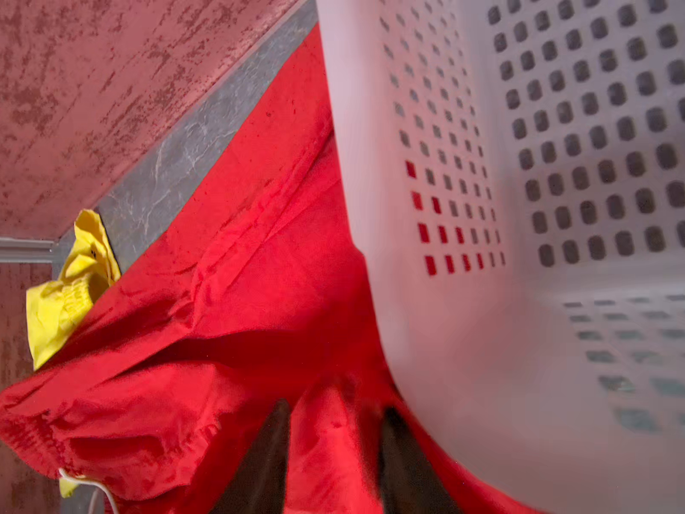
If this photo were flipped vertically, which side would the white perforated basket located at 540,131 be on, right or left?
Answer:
right
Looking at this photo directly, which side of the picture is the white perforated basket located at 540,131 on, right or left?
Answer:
right
